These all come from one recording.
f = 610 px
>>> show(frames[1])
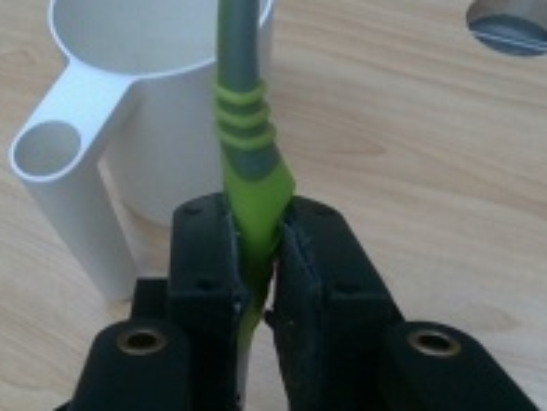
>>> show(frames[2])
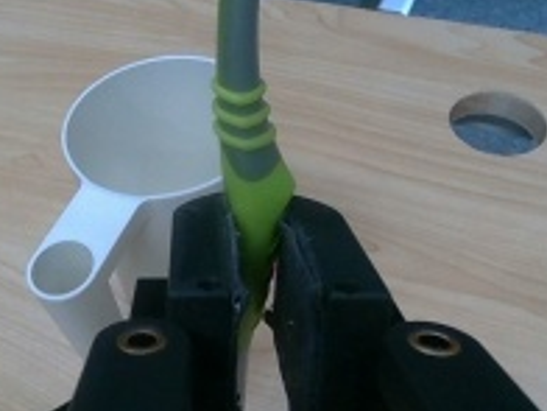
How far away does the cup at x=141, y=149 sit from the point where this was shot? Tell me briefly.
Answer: About 25.5 cm.
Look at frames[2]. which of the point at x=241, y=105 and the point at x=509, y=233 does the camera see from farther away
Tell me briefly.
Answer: The point at x=509, y=233, I'd say.
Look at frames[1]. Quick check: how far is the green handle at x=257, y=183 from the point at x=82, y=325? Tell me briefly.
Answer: Best guess: 16.7 cm.
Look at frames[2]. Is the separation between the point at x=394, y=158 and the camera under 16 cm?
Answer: no
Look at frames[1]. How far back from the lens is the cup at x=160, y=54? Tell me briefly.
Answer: Estimated at 24.9 cm.
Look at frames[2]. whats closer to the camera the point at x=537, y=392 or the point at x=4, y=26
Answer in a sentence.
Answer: The point at x=537, y=392 is nearer the lens.
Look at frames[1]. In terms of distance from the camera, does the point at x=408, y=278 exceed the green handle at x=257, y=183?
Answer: yes
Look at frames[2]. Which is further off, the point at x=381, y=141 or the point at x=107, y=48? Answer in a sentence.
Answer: The point at x=107, y=48 is more distant.
